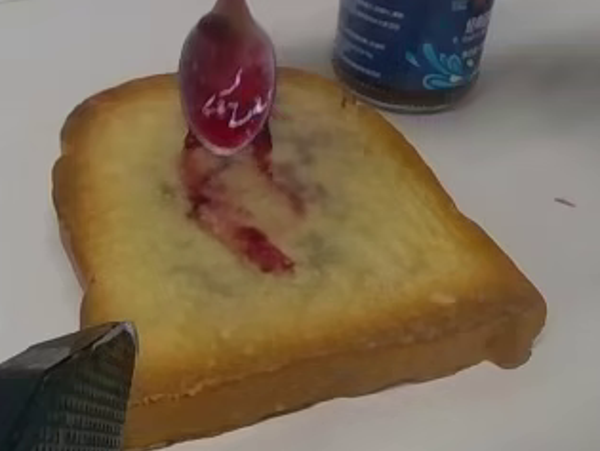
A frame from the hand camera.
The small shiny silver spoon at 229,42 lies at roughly 21.1 cm from the camera.
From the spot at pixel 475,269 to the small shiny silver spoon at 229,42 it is 9.1 cm.
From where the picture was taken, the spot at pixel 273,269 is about 18.5 cm away.
